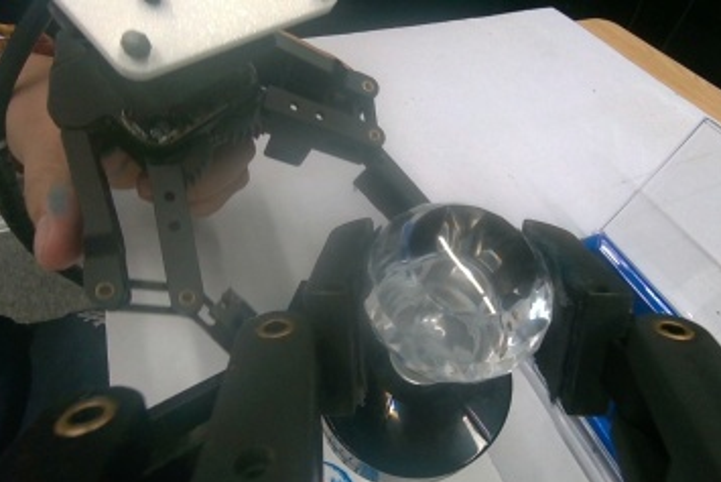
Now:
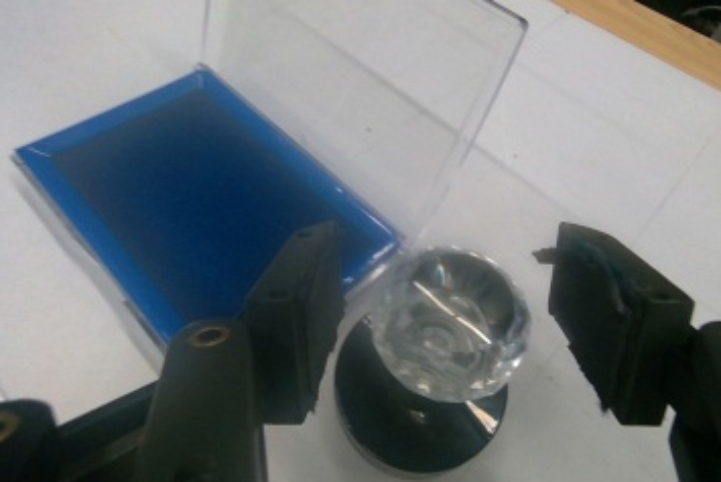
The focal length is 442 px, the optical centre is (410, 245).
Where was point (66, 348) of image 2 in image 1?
[520, 432]
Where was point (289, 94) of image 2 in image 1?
[646, 262]
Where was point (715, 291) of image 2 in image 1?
out of view
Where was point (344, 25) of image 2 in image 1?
[680, 207]
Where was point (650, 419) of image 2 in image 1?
on the gripper
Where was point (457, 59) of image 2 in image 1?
out of view
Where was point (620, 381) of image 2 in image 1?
on the gripper
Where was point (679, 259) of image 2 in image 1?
out of view
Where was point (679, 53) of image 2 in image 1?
out of view
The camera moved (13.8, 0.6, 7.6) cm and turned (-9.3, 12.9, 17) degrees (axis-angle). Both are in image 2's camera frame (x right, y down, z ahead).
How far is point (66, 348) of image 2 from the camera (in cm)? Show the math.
Match in image 1: (520, 432)
Lens distortion: small
With the camera's turn undone = (520, 432) rotated by (9.3, -12.9, -17) degrees = (452, 325)
Disparity in x = 452 - 66 = 386 px
Pixels from centre = 452 - 410 = 42 px
Depth = (focal length × move right - pixels from centre × move ahead) / disparity = (442 × 13.8 - 42 × 7.6) / 386 = (6099.6 - 319.2) / 386 = 5780.4 / 386 = 15.0 cm
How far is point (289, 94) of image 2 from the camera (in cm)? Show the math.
Match in image 1: (646, 262)
Lens distortion: small
With the camera's turn undone = (646, 262) rotated by (9.3, -12.9, -17) degrees = (519, 141)
Disparity in x = 519 - 289 = 230 px
Pixels from centre = 519 - 410 = 109 px
Depth = (focal length × move right - pixels from centre × move ahead) / disparity = (442 × 13.8 - 109 × 7.6) / 230 = (6099.6 - 828.4) / 230 = 5271.2 / 230 = 22.9 cm
